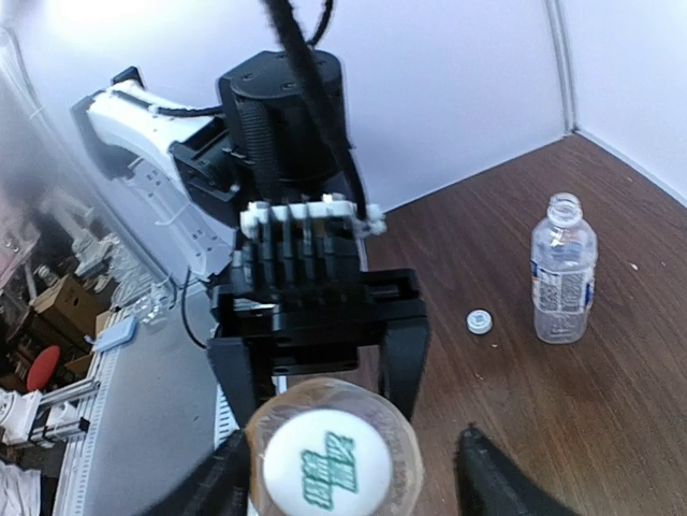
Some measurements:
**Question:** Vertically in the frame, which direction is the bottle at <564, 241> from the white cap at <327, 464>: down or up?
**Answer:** up

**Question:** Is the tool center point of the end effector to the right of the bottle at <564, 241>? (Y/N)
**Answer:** N.

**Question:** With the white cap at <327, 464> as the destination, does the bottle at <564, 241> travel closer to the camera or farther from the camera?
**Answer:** closer

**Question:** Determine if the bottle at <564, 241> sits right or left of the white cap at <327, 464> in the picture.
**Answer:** right

